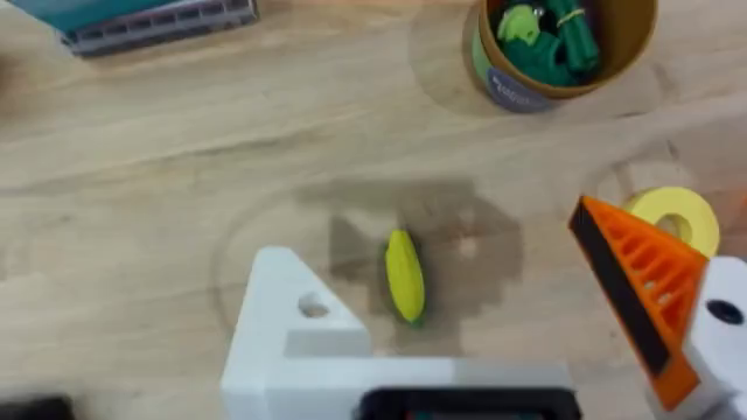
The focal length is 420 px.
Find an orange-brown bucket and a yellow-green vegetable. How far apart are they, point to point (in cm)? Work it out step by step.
Orange-brown bucket: at (560, 47), depth ≈ 40.4 cm
Yellow-green vegetable: at (404, 272), depth ≈ 40.0 cm
Difference in the image plane ≈ 26.1 cm
Depth difference = 40.4 − 40.0 = 0.4 cm
Total distance = √(difference in the image plane² + depth difference²) = √(26.1² + 0.4²) = 26.1 cm
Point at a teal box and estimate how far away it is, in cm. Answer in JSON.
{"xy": [153, 18], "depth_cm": 42.8}
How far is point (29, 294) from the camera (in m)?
0.434
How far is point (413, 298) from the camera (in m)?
0.395
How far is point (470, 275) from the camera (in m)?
0.430
